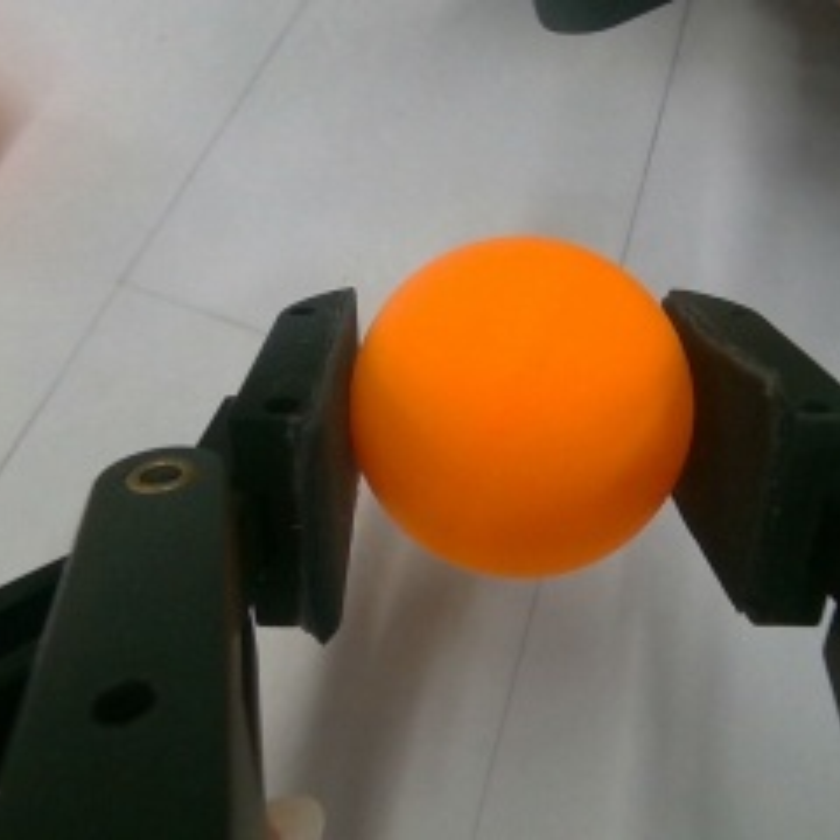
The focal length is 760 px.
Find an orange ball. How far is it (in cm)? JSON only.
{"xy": [519, 411], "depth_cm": 7.0}
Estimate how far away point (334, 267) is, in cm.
15.5
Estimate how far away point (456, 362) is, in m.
0.072
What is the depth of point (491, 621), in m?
0.129
